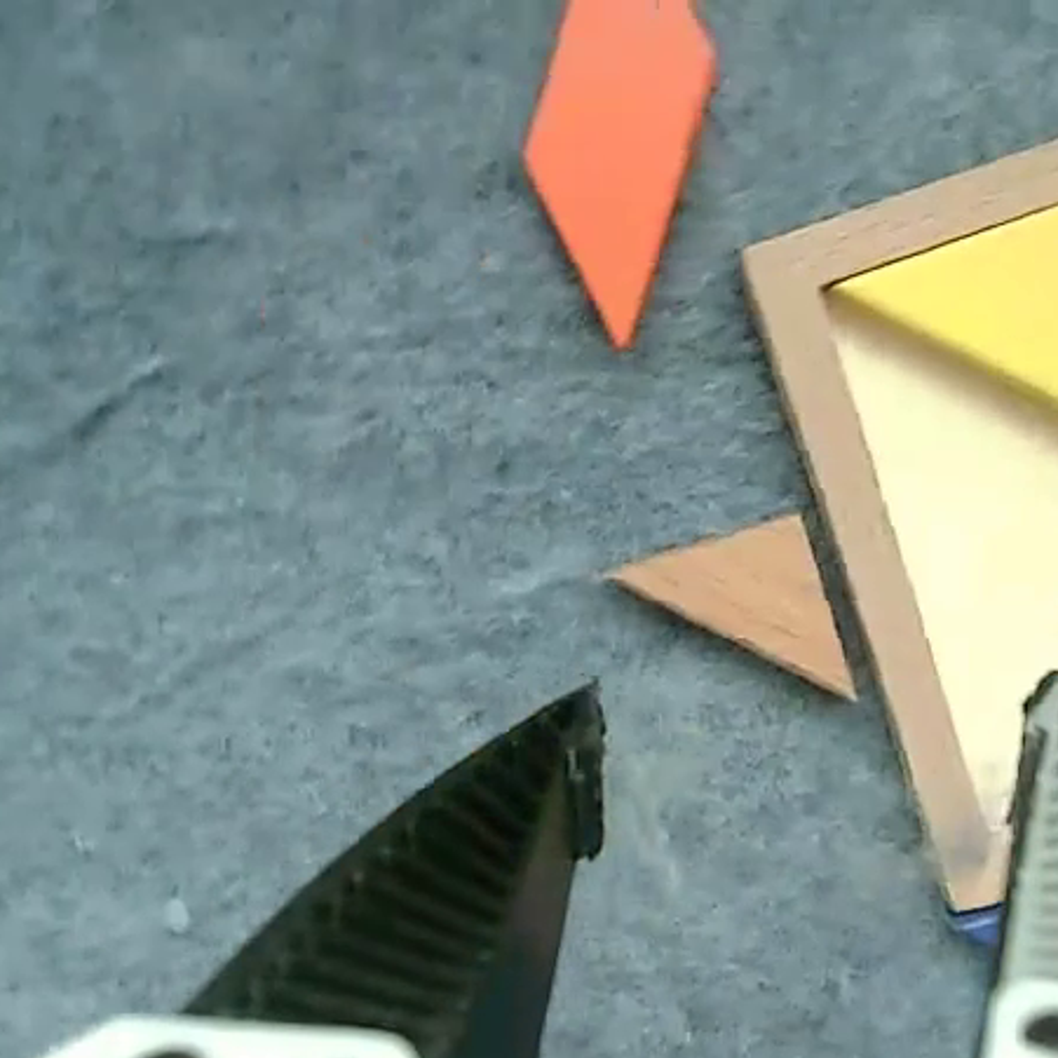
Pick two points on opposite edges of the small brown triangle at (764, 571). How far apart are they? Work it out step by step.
Physical size ≈ 2.3 cm
Endpoints: (731, 639), (793, 515)
Size in the image = sqrt((793 - 731)^2 + (639 - 515)^2) = 139 px
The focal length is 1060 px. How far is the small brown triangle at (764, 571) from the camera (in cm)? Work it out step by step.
Depth = focal length * physical size / size in the image = 1060 * 2.3 / 139 = 17.5 cm
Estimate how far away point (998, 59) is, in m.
0.18
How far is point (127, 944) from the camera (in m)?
0.20
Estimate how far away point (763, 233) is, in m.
0.18
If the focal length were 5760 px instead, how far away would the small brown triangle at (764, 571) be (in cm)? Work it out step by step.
Depth = focal length * physical size / size in the image = 5760 * 2.3 / 139 = 95.3 cm
